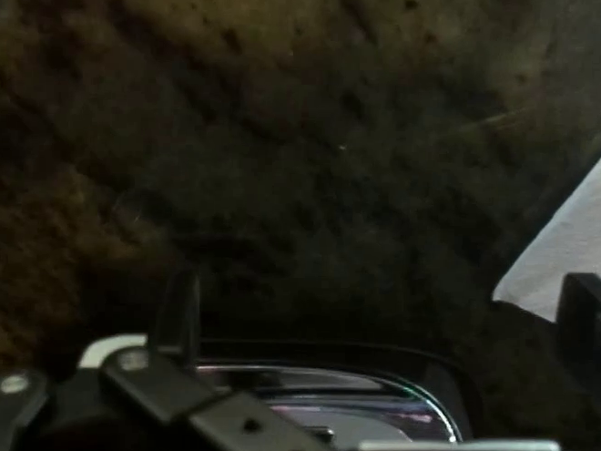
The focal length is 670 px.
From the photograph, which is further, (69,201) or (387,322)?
(387,322)

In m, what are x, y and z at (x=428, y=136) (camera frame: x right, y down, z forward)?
(0.040, -0.028, 0.216)

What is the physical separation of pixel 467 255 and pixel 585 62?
0.074m

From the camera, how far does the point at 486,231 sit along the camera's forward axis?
0.781 feet

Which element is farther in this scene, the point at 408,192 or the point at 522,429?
the point at 522,429

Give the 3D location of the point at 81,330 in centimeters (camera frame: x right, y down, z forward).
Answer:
(-8.5, 4.1, 25.3)

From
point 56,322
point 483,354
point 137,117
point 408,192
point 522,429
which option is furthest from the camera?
point 522,429

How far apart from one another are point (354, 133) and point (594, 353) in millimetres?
98

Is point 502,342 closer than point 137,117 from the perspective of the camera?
No

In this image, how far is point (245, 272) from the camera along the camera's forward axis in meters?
0.242

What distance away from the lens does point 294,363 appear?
9.72 inches

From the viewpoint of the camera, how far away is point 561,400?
28.8cm

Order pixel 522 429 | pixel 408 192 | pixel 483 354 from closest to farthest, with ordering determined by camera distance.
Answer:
pixel 408 192
pixel 483 354
pixel 522 429

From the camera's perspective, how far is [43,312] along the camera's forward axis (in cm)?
24.7

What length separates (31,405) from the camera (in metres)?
0.099

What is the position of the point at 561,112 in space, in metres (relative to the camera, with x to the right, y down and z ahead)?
(0.080, -0.035, 0.215)

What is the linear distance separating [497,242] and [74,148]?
0.148 meters

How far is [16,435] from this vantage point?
93 millimetres

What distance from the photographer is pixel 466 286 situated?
0.824 ft

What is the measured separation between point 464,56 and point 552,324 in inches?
4.63

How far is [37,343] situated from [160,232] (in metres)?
0.074

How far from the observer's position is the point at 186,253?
0.235m

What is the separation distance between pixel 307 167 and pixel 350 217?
0.98 inches
